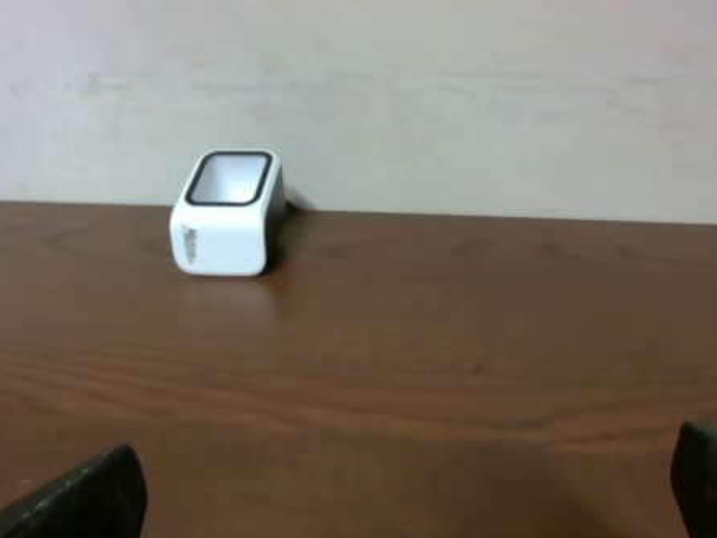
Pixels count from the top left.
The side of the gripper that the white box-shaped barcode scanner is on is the left.
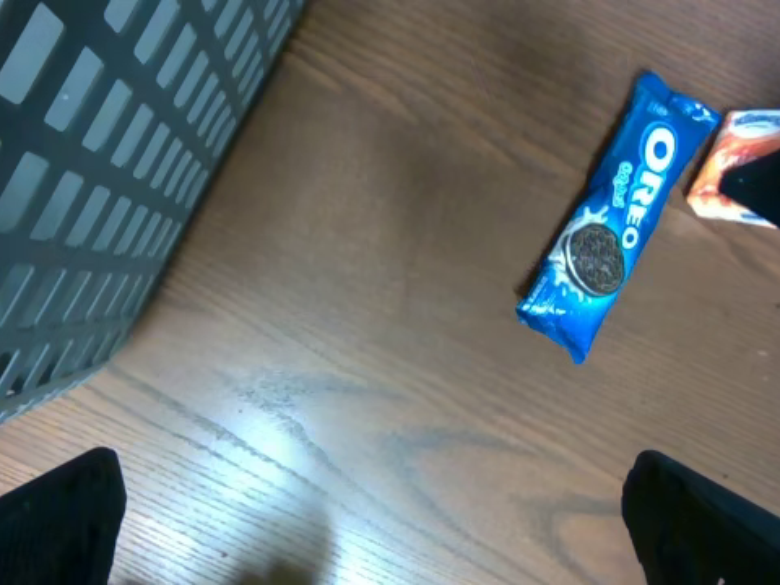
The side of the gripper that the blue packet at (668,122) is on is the right.
